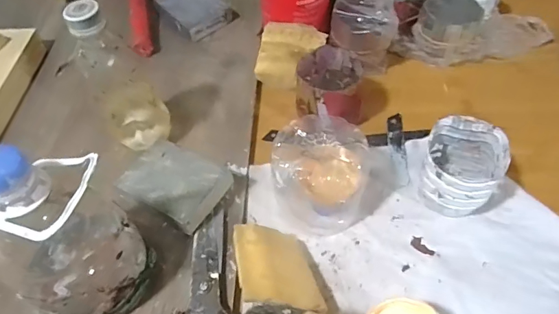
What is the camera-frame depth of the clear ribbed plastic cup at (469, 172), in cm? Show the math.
Edge pixels: (459, 115), (459, 217)
True size across the view ≈ 9.5 cm
Size in pixels = 217 − 115 = 102 px
Focal length ≈ 440 px
Depth = focal length × true size / size in pixels = 440 × 9.5 / 102 = 41.0 cm
